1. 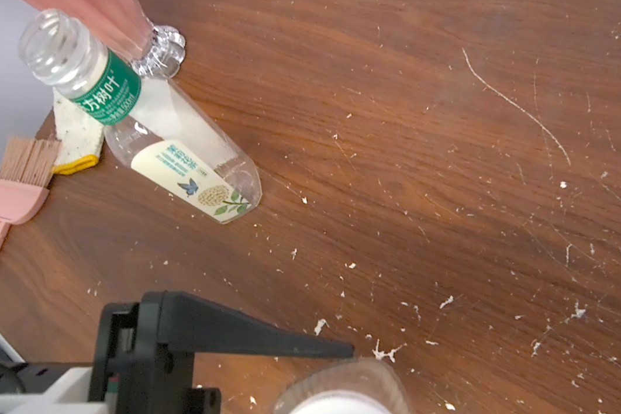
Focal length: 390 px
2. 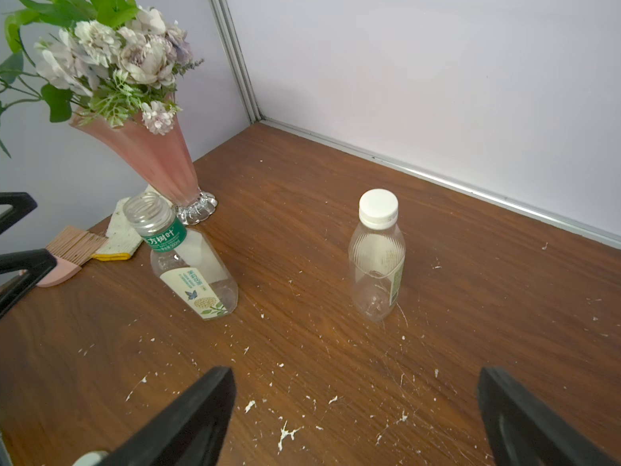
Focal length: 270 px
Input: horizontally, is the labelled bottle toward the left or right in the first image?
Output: left
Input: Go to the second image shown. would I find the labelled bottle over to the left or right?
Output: left
